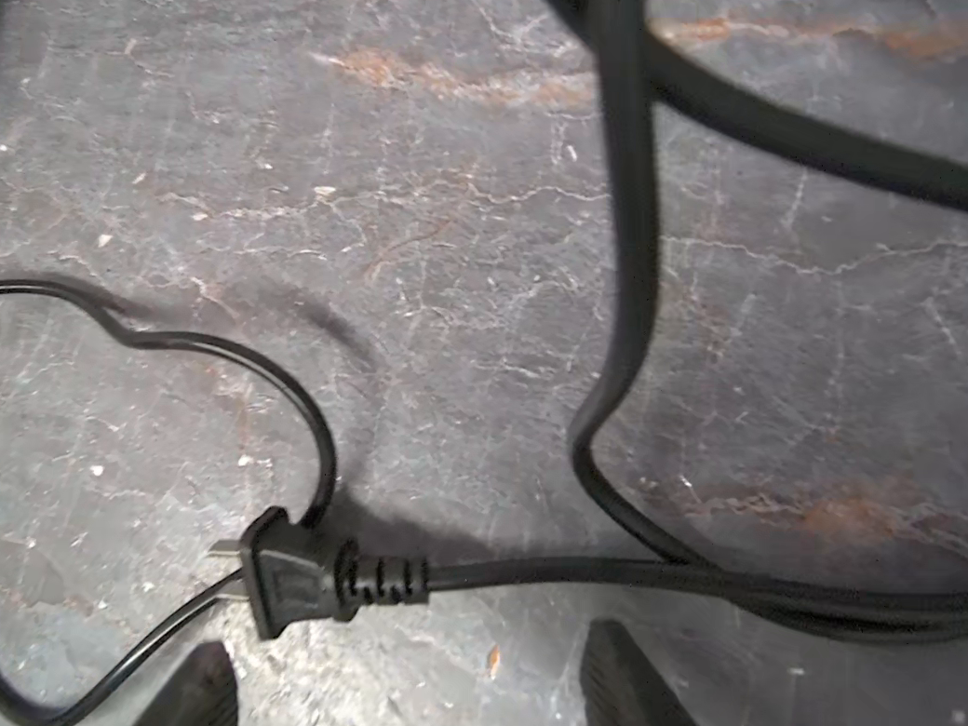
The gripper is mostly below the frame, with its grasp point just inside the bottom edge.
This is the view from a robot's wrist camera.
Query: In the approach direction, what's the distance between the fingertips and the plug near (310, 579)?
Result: Approximately 0.048 m.
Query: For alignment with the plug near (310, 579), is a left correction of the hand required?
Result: Yes.
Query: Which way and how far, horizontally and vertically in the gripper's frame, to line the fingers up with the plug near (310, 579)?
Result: Left 0.022 m, then down 0.029 m.
